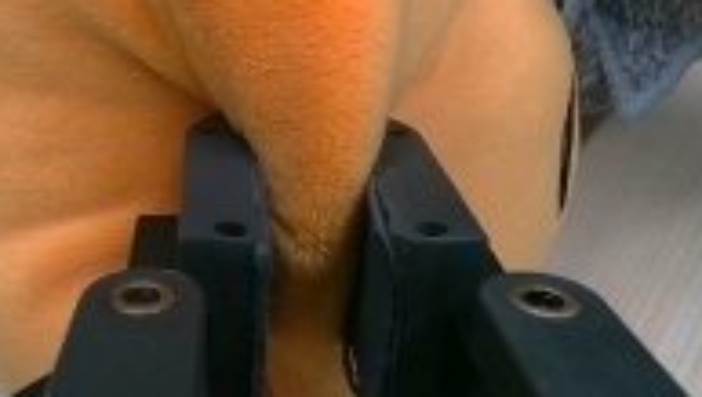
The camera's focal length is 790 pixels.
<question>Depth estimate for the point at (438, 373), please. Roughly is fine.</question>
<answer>3 in</answer>
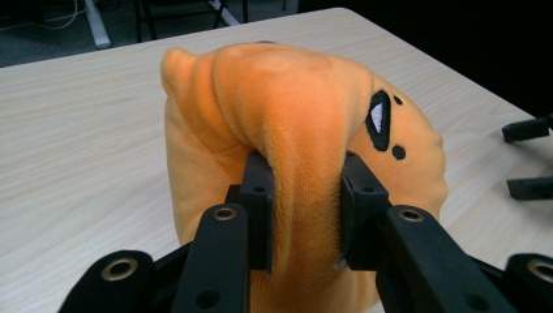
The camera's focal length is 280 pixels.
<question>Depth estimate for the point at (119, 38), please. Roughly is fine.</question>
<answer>60 in</answer>
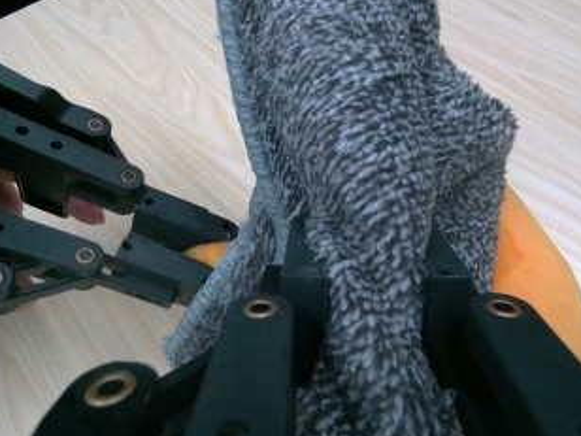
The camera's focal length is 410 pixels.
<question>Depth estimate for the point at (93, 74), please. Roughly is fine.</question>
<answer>13 in</answer>
